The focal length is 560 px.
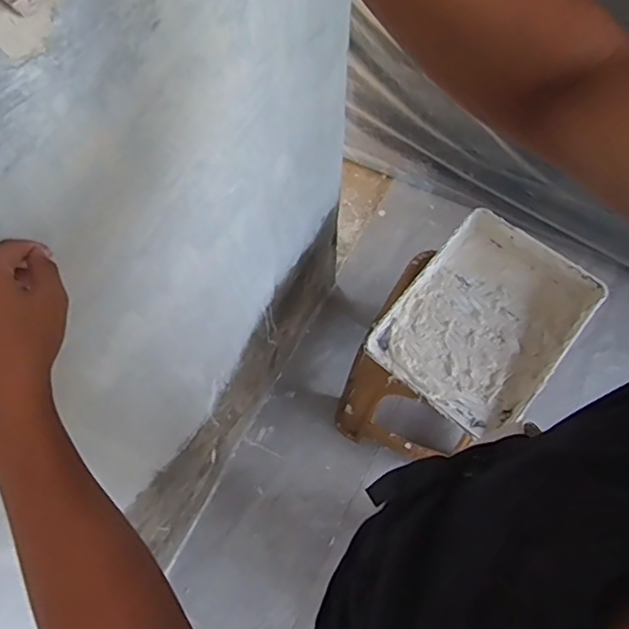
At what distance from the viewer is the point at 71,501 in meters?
0.336

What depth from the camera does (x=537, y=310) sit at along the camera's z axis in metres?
1.007

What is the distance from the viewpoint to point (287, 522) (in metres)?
1.304

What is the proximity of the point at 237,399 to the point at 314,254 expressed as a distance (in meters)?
0.354

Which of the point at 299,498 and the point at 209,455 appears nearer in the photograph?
the point at 209,455

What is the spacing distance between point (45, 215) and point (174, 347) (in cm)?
37.7

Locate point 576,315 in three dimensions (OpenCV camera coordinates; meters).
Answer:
(0.460, 0.002, 0.986)

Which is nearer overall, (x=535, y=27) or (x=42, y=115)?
(x=535, y=27)

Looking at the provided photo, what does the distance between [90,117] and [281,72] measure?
0.317 m

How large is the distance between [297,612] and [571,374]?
842 millimetres

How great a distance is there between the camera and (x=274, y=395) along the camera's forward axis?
4.625ft

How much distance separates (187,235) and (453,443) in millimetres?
871

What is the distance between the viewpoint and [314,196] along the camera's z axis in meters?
1.060

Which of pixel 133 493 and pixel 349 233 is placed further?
pixel 349 233

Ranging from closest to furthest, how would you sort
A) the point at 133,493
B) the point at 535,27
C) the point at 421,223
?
the point at 535,27 < the point at 133,493 < the point at 421,223

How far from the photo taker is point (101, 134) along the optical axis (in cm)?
45.2

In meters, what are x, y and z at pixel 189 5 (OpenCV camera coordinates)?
(-0.107, -0.265, 0.481)

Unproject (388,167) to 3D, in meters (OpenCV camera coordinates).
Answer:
(0.213, -0.420, 1.611)

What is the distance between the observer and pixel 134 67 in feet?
1.497

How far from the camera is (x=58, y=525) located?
32.9 cm

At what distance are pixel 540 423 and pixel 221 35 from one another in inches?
45.46

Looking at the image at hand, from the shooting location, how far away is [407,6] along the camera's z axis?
30.4 cm

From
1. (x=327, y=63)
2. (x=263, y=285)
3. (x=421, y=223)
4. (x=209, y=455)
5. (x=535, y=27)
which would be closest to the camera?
(x=535, y=27)
